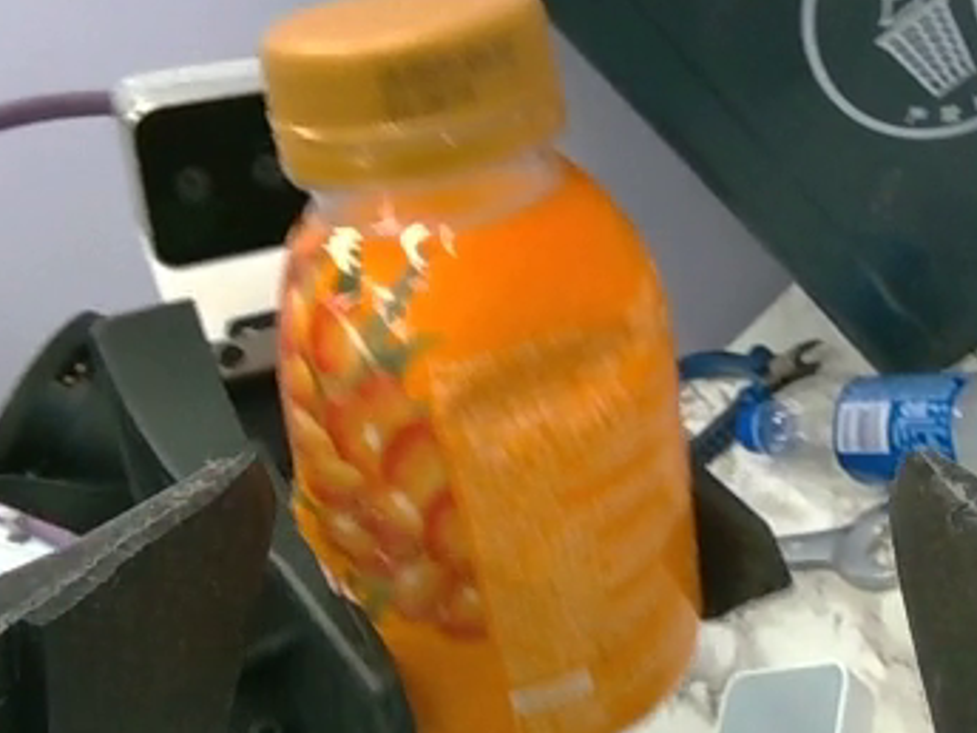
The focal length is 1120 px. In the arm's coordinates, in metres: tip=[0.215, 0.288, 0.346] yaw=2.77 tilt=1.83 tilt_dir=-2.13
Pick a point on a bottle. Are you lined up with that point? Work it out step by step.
Bottle: at (475, 342)
Going straight down, the gripper lands at: (575, 480)
Offset right in the picture: about 0.001 m
Offset up in the picture: about 0.007 m
Picture right, in the arm's axes = (cos(yaw), sin(yaw)) = (cos(2.77), sin(2.77)) = (-0.932, 0.363)
Picture up, in the arm's axes = (-sin(yaw), cos(yaw)) = (-0.363, -0.932)
Move = offset right * picture right + offset up * picture up = 0.001 * (-0.932, 0.363) + 0.007 * (-0.363, -0.932) = (-0.003, -0.006) m
Goal = tip + move = (0.215, 0.288) + (-0.003, -0.006) = (0.212, 0.282) m
Length of the move = sqrt((-0.003)^2 + (-0.006)^2) = 0.007 m
Lined up (within 0.02 m)? 0.007 < 0.02, so yes
